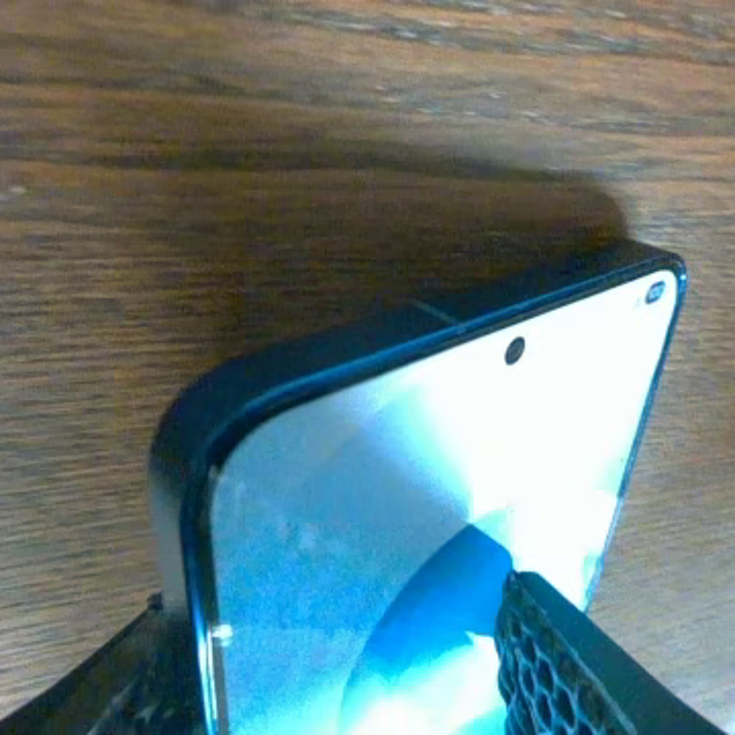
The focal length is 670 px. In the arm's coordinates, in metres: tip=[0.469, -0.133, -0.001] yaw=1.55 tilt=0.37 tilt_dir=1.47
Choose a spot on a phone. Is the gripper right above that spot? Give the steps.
Phone: pixel (390, 462)
Where the gripper would land: (370, 602)
Gap right in the picture ≈ -0.001 m
Gap up in the picture ≈ 0.028 m
Picture right, in the arm's axes = (cos(yaw), sin(yaw)) = (cos(1.55), sin(1.55)) = (0.021, 1.000)
Picture up, in the arm's axes = (-sin(yaw), cos(yaw)) = (-1.000, 0.021)
Move = gap right × picture right + gap up × picture up = -0.001 × (0.021, 1.000) + 0.028 × (-1.000, 0.021) = (-0.028, 0.000) m
Target = tip + move = (0.469, -0.133) + (-0.028, 0.000) = (0.441, -0.133) m
Length of the move = √((-0.028)² + 0.000²) = 0.028 m
Lined up (within 0.02 m)? 0.028 ≥ 0.02, so no
